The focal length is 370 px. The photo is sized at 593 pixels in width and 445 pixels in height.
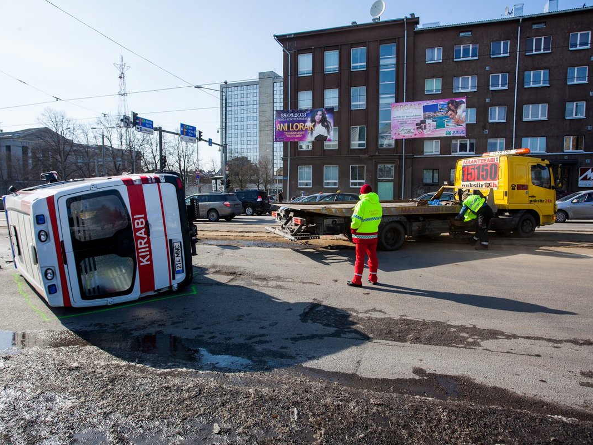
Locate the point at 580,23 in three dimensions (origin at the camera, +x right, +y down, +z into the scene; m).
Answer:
(23.50, -16.49, 30.68)

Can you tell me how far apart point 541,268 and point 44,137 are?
60.3 m

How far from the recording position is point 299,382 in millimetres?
3344

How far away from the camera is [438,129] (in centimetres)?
2657

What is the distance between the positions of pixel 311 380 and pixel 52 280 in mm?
3714

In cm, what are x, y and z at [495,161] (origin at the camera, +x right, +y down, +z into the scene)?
(619, -191, 1153)

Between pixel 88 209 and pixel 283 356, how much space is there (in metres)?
3.25

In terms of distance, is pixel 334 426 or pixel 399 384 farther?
pixel 399 384

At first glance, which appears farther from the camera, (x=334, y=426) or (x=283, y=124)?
(x=283, y=124)

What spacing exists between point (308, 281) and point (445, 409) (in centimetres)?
410

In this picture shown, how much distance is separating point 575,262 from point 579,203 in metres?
11.5

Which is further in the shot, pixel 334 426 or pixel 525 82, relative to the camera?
pixel 525 82

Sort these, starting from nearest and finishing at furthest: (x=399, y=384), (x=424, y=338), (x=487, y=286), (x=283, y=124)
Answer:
(x=399, y=384) → (x=424, y=338) → (x=487, y=286) → (x=283, y=124)

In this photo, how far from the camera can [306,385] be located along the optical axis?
130 inches

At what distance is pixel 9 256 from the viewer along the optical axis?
993cm

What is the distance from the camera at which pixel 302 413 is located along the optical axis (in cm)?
287

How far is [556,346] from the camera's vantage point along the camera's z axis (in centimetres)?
407

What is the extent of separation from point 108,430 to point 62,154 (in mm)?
50212

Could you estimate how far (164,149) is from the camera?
153 ft

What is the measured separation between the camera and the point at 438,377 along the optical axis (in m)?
3.44

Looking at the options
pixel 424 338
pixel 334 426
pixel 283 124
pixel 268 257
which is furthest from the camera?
pixel 283 124

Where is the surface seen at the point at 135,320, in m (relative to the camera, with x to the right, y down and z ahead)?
(-2.23, 1.35, 5.13)

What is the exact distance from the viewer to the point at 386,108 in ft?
114
